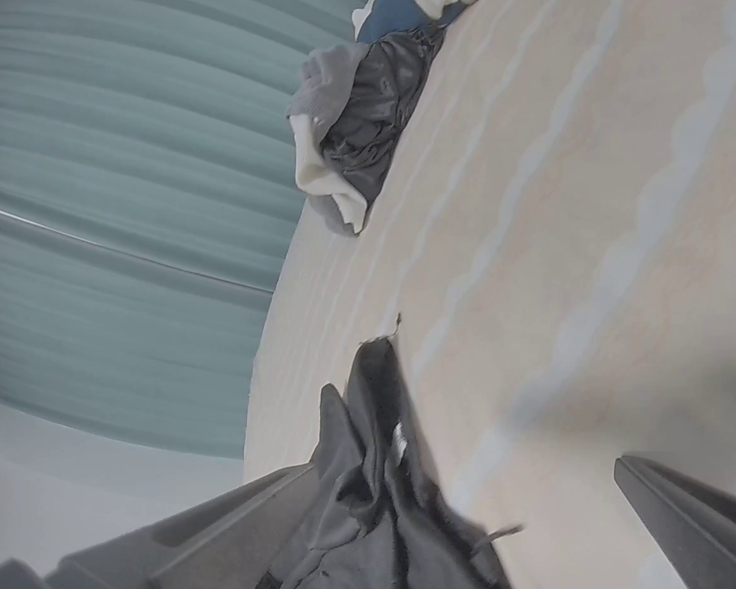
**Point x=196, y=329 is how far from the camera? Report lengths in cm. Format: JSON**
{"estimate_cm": 192.6}

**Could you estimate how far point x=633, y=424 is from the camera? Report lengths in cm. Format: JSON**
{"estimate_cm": 7.0}

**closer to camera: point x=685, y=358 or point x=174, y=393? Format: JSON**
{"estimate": "point x=685, y=358"}

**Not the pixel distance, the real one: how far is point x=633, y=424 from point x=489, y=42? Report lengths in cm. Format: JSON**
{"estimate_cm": 30.4}

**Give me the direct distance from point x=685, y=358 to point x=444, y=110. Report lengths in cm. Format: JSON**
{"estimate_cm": 28.2}

